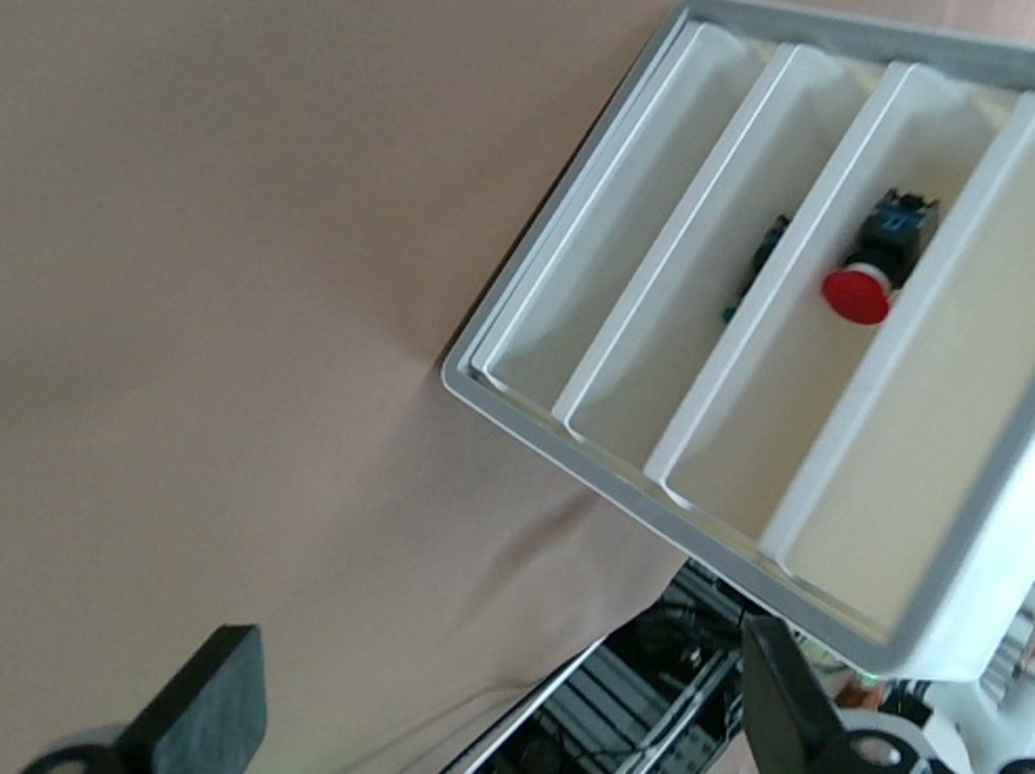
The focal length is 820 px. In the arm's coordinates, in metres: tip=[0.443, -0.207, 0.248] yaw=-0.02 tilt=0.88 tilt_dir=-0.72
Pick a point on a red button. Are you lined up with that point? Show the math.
Red button: pixel (857, 292)
Where the gripper would land if lowered vertically: (88, 226)
Gap right in the picture ≈ 0.312 m
Gap up in the picture ≈ -0.093 m
Picture right, in the arm's axes = (cos(yaw), sin(yaw)) = (cos(-0.02), sin(-0.02)) = (1.000, -0.020)
Picture up, in the arm's axes = (-sin(yaw), cos(yaw)) = (0.020, 1.000)
Move = gap right × picture right + gap up × picture up = 0.312 × (1.000, -0.020) + (-0.093) × (0.020, 1.000) = (0.310, -0.099) m
Target = tip + move = (0.443, -0.207) + (0.310, -0.099) = (0.753, -0.306) m
Length of the move = √(0.310² + (-0.099)²) = 0.325 m
Lined up (within 0.02 m)? 0.325 ≥ 0.02, so no
